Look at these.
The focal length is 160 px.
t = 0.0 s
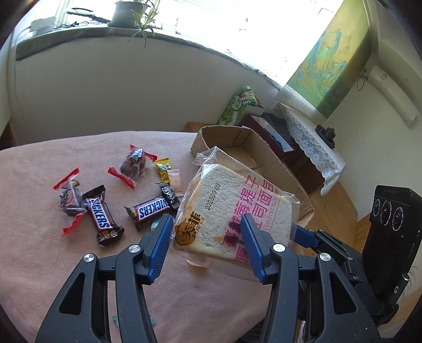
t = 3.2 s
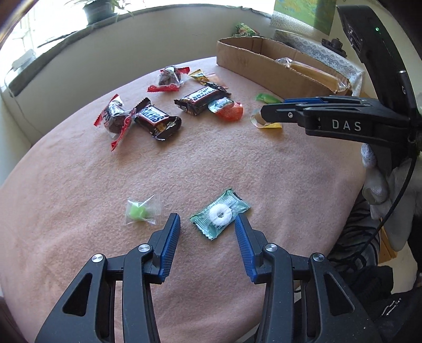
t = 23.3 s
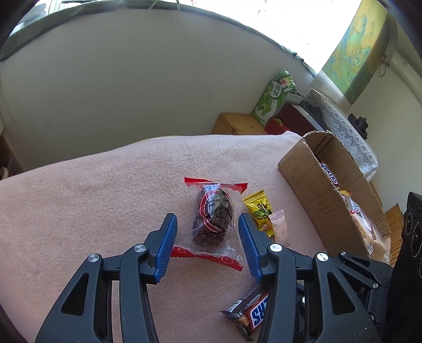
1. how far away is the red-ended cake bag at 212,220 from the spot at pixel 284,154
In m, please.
around 0.20 metres
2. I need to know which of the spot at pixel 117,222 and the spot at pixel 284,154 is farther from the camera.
the spot at pixel 284,154
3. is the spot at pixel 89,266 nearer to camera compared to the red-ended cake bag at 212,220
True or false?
true
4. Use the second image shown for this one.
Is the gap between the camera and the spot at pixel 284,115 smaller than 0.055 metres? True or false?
false
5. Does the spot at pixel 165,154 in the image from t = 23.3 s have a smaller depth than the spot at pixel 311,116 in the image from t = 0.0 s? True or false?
true
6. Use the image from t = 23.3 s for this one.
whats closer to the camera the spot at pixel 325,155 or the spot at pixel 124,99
the spot at pixel 325,155
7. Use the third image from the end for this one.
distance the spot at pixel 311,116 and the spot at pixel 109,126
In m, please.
around 1.84 metres
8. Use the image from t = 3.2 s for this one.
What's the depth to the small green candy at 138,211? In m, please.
around 0.12 metres
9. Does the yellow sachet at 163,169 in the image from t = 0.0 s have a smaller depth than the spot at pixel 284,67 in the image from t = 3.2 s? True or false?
false
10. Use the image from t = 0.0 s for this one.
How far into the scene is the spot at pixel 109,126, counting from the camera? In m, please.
around 0.63 metres
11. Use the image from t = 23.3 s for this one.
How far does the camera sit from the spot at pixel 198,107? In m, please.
around 0.64 metres
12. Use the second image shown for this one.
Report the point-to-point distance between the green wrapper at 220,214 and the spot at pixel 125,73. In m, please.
around 0.71 metres
